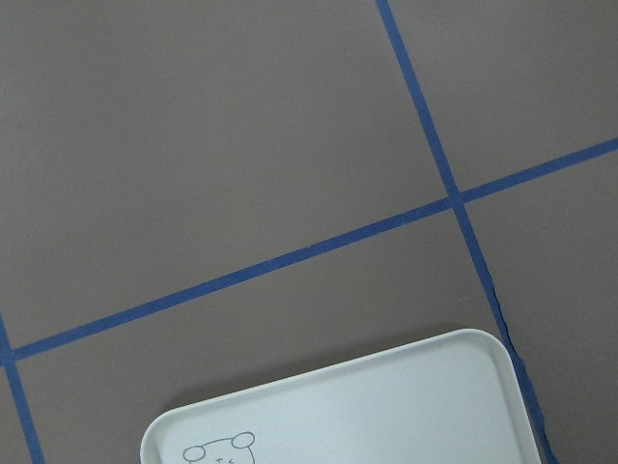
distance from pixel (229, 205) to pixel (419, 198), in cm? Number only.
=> 16.3
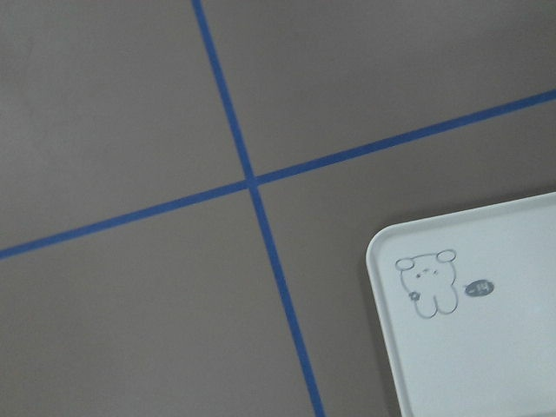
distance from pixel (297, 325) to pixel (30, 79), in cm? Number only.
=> 39.7
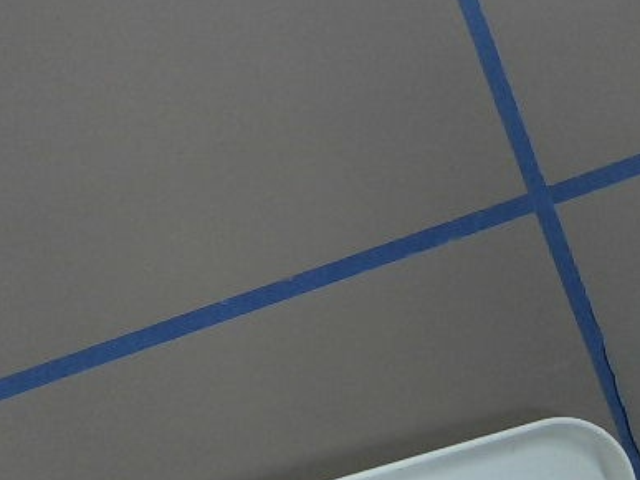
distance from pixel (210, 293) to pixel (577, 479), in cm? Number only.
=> 20.2
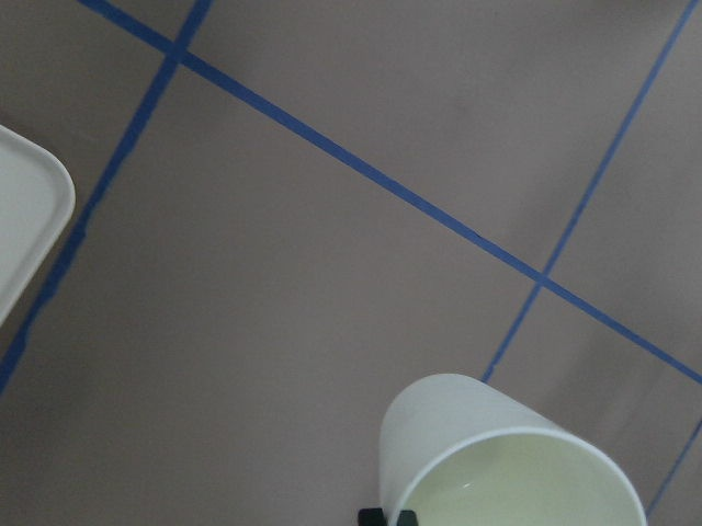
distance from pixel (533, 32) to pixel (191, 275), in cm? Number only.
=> 36.5
